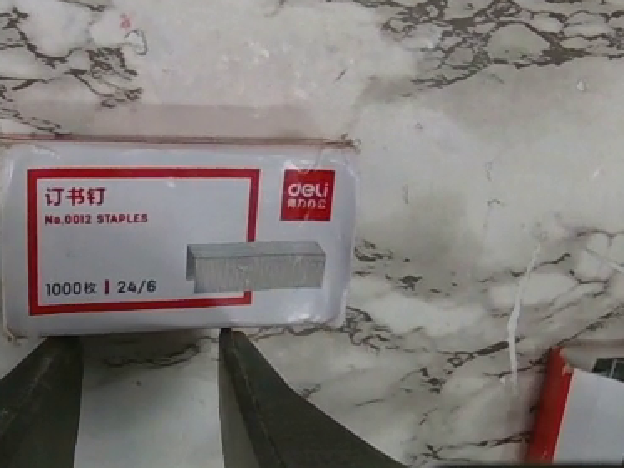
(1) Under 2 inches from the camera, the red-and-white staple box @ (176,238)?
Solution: nope
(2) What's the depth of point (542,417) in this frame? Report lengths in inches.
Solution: Its depth is about 7.7 inches.
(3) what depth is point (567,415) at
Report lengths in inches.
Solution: 7.4 inches or so.
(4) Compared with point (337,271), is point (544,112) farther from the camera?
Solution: yep
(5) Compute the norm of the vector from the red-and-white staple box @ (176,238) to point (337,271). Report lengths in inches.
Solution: They're about 1.3 inches apart.
